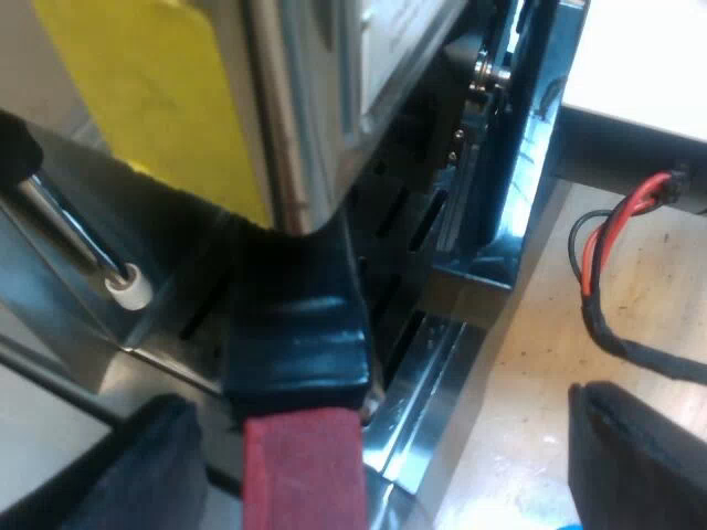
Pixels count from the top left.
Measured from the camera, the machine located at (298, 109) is 7.1 cm away.
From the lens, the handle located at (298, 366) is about 10.0 cm away.
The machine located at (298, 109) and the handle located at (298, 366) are 4.3 cm apart.
